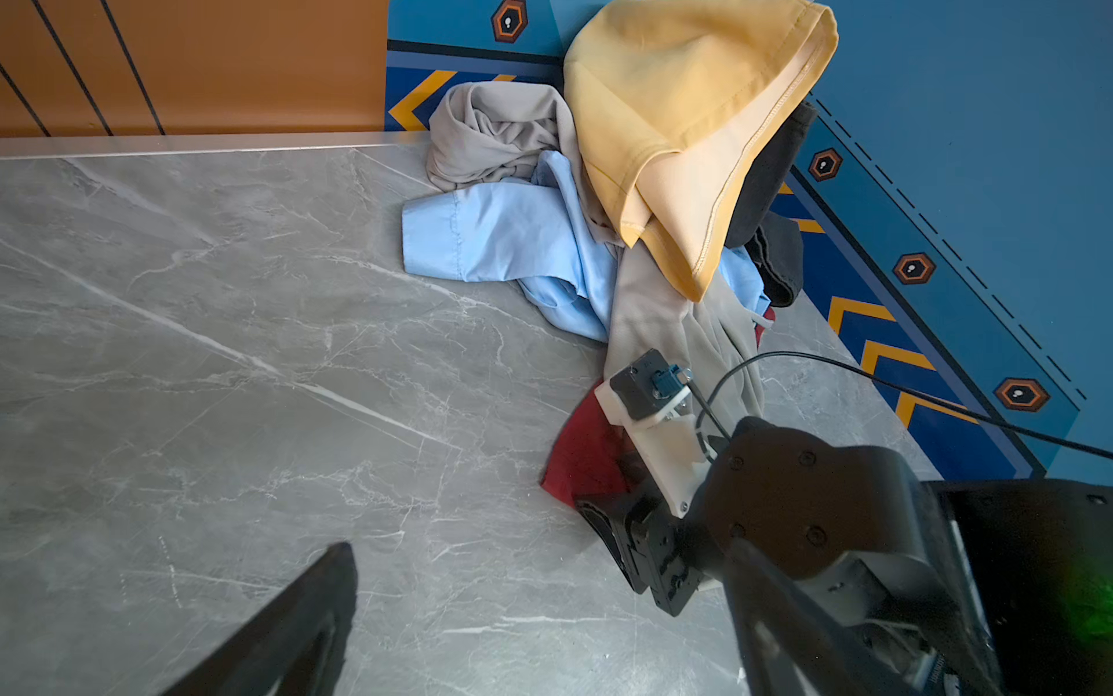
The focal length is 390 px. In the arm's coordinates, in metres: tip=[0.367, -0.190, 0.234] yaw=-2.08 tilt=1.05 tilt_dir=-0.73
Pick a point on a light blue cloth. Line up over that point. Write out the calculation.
Light blue cloth: at (508, 230)
Going straight down, the gripper lands at: (424, 586)
Gap right in the picture ≈ 0.033 m
Gap up in the picture ≈ 0.287 m
Picture right, in the arm's axes = (cos(yaw), sin(yaw)) = (cos(-2.08), sin(-2.08)) = (-0.487, -0.873)
Picture up, in the arm's axes = (-sin(yaw), cos(yaw)) = (0.873, -0.487)
Move = gap right * picture right + gap up * picture up = 0.033 * (-0.487, -0.873) + 0.287 * (0.873, -0.487) = (0.234, -0.169) m
New position = tip + move = (0.367, -0.190) + (0.234, -0.169) = (0.601, -0.359) m
Distance to move = sqrt(0.234^2 + (-0.169)^2) = 0.289 m
Lined up before moving (within 0.02 m)? 0.289 >= 0.02, so no
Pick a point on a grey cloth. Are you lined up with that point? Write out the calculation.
Grey cloth: at (701, 334)
Going straight down, the gripper lands at: (424, 586)
Gap right in the picture ≈ 0.221 m
Gap up in the picture ≈ 0.193 m
Picture right, in the arm's axes = (cos(yaw), sin(yaw)) = (cos(-2.08), sin(-2.08)) = (-0.487, -0.873)
Picture up, in the arm's axes = (-sin(yaw), cos(yaw)) = (0.873, -0.487)
Move = gap right * picture right + gap up * picture up = 0.221 * (-0.487, -0.873) + 0.193 * (0.873, -0.487) = (0.061, -0.287) m
New position = tip + move = (0.367, -0.190) + (0.061, -0.287) = (0.428, -0.477) m
Distance to move = sqrt(0.061^2 + (-0.287)^2) = 0.293 m
Lined up (within 0.02 m)? 0.293 >= 0.02, so no
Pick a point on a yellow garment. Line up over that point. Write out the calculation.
Yellow garment: at (690, 78)
Going straight down, the gripper lands at: (424, 586)
Gap right in the picture ≈ 0.166 m
Gap up in the picture ≈ 0.384 m
Picture right, in the arm's axes = (cos(yaw), sin(yaw)) = (cos(-2.08), sin(-2.08)) = (-0.487, -0.873)
Picture up, in the arm's axes = (-sin(yaw), cos(yaw)) = (0.873, -0.487)
Move = gap right * picture right + gap up * picture up = 0.166 * (-0.487, -0.873) + 0.384 * (0.873, -0.487) = (0.254, -0.332) m
New position = tip + move = (0.367, -0.190) + (0.254, -0.332) = (0.621, -0.522) m
Distance to move = sqrt(0.254^2 + (-0.332)^2) = 0.418 m
Lined up before moving (within 0.02 m)? 0.418 >= 0.02, so no
